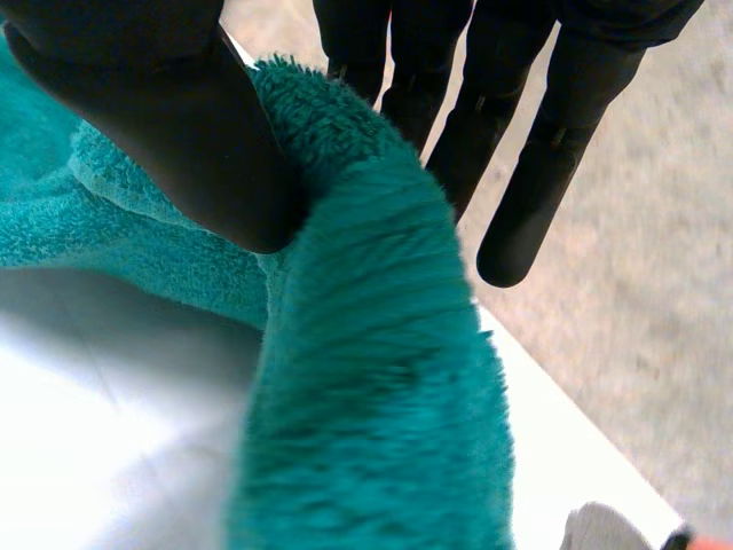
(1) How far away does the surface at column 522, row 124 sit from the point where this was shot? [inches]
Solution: 24in
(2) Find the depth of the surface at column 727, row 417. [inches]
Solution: 21in
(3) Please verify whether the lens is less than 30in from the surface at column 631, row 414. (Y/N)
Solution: Y
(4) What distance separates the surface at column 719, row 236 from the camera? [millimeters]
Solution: 522mm
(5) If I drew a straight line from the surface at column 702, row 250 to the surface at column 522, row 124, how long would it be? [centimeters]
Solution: 27cm
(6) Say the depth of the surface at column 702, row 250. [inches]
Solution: 21in
